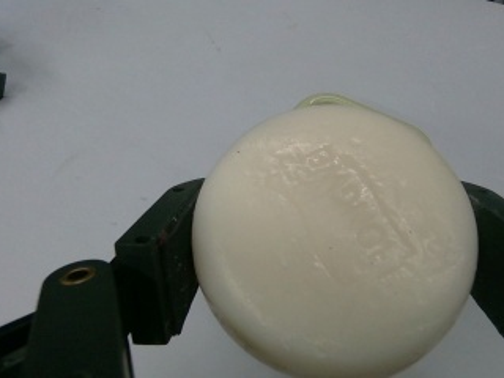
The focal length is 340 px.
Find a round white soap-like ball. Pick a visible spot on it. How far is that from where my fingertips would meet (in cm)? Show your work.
Where the fingertips would meet: pixel (323, 215), depth ≈ 11.2 cm
Round white soap-like ball: pixel (336, 226), depth ≈ 7.3 cm
Ahead = object depth - fingertip depth = 7.3 - 11.2 = -3.9 cm
Right of the fingertips ≈ 0.0 cm
Down from the fingertips ≈ -0.1 cm
Straight-line distance = √(ahead² + right² + down²) = √((-3.9)² + 0.0² + (-0.1)²) = 3.9 cm
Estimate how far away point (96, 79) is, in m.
0.29
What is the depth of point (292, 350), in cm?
6.7
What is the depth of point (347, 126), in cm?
8.3
